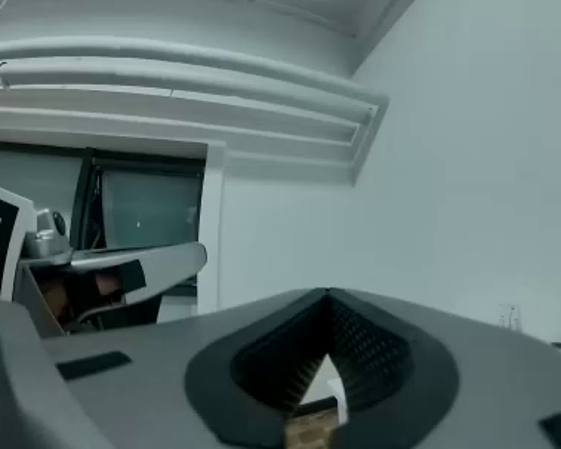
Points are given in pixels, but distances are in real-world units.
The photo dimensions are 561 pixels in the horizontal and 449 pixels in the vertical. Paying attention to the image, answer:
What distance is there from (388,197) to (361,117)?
56.3cm

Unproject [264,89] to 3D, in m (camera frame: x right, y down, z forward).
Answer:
(-0.109, -0.688, 1.032)

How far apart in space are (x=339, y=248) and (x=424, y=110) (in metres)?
0.955

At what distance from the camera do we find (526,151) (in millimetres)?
400

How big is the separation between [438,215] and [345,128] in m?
0.939

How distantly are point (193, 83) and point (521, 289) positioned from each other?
1.596 meters

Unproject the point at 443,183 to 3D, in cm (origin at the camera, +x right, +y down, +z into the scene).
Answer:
(66.3, -14.9, 74.7)

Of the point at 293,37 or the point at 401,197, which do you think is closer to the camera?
the point at 401,197

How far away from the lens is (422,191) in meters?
0.869

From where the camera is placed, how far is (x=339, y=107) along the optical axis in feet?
3.811

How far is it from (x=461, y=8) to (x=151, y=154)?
6.078 ft

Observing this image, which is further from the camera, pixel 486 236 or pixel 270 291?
pixel 270 291

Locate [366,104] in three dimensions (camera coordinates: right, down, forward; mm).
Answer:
(524, -749, 1188)

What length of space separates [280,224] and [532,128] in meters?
1.233

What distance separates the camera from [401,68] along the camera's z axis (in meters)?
0.892

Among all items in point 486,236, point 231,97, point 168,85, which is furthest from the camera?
point 231,97

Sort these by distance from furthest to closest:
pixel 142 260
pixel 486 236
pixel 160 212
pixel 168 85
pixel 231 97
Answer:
pixel 160 212
pixel 231 97
pixel 168 85
pixel 486 236
pixel 142 260

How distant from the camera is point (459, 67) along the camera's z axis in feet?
1.856

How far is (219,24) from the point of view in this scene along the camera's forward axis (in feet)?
4.043

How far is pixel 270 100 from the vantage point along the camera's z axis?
1.099 m

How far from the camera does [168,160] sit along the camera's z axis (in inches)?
52.86

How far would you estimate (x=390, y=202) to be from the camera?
1094 mm
